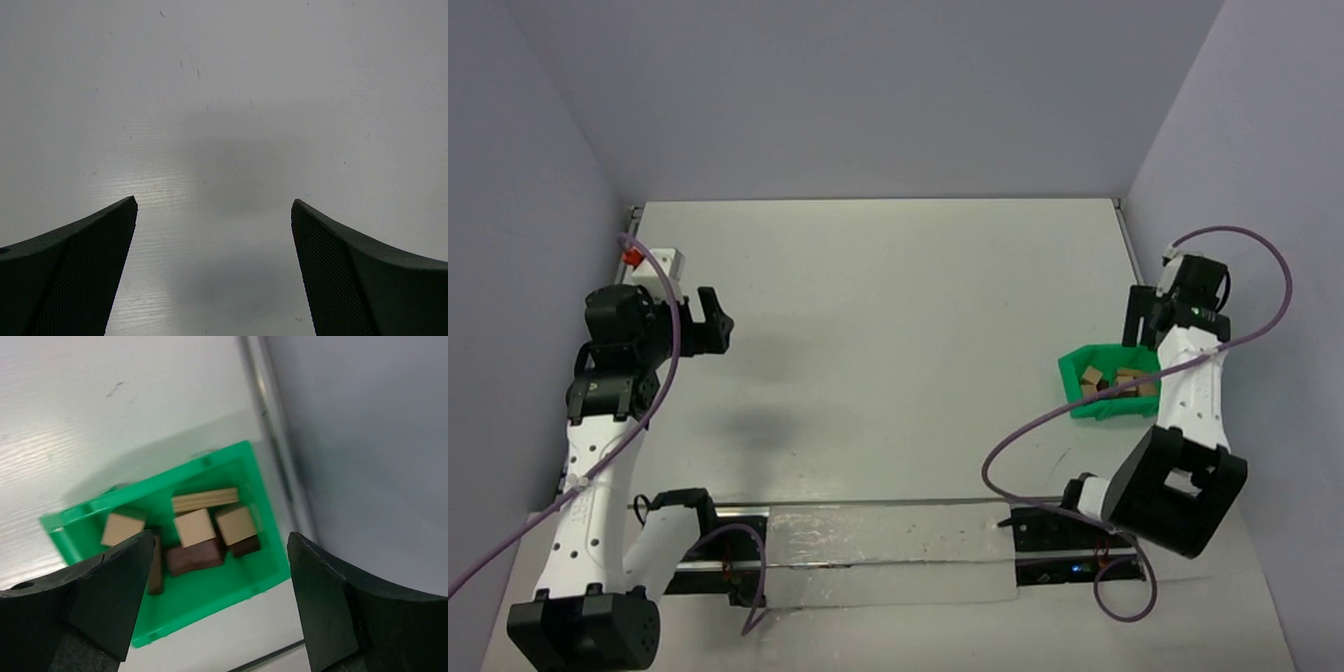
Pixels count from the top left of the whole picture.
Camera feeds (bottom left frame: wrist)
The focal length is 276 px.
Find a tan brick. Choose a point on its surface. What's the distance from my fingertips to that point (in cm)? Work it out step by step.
Where the fingertips would meet: pixel (219, 536), depth ≈ 14.9 cm
Tan brick: pixel (205, 499), depth ≈ 24.7 cm
Ahead = object depth − fingertip depth = 24.7 − 14.9 = 9.8 cm
Right of the fingertips ≈ -1.6 cm
Down from the fingertips ≈ -2.1 cm
Straight-line distance = √(ahead² + right² + down²) = √(9.8² + (-1.6)² + (-2.1)²) = 10.1 cm
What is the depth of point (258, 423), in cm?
27.2
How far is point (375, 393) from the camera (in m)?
0.171
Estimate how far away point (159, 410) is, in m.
0.250
